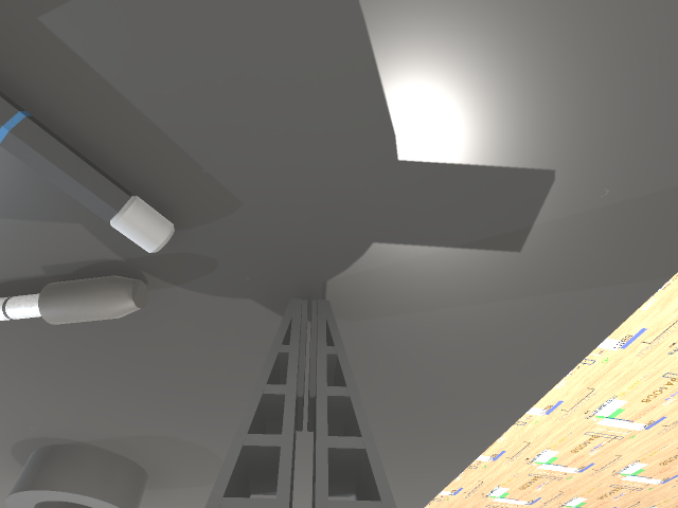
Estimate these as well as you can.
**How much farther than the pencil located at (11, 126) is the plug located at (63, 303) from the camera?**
~0.028 m.

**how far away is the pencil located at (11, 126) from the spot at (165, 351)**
~0.081 m.

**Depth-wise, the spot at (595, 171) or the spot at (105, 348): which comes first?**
The spot at (595, 171).

